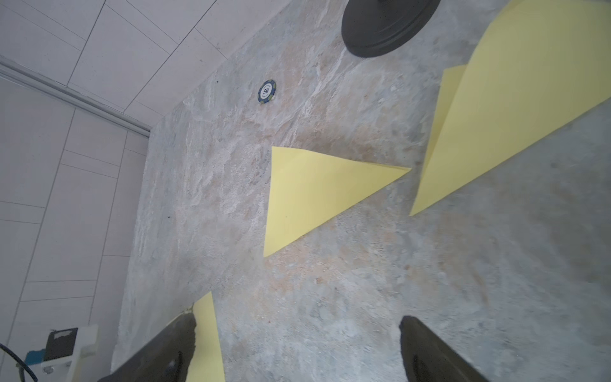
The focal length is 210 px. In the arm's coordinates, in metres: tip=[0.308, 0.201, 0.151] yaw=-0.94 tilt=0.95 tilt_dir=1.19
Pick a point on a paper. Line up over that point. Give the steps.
Paper: pixel (319, 183)
Spot straight below the gripper: (385, 297)
Gap right in the image ≈ -0.055 m
Gap up in the image ≈ 0.112 m
Image right, in the arm's axes = (cos(yaw), sin(yaw)) = (cos(-0.94), sin(-0.94)) = (0.590, -0.808)
Image up, in the arm's axes = (-sin(yaw), cos(yaw)) = (0.808, 0.590)
Move = gap right · image right + gap up · image up = -0.055 · (0.590, -0.808) + 0.112 · (0.808, 0.590) = (0.058, 0.111) m
Target = tip + move = (0.308, 0.201) + (0.058, 0.111) = (0.366, 0.312) m
Distance to move = √(0.058² + 0.111²) = 0.125 m
Lined up already (within 0.02 m)? 0.125 ≥ 0.02, so no
